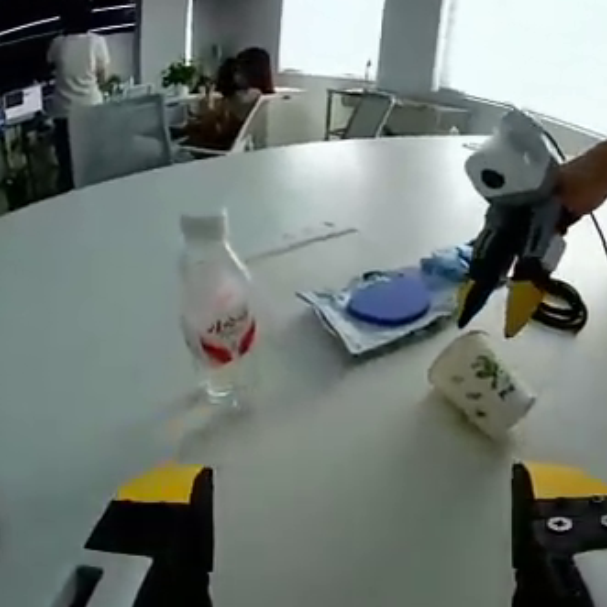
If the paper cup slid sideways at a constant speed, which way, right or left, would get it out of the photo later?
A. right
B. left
B. left
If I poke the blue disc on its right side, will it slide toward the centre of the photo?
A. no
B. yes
B. yes
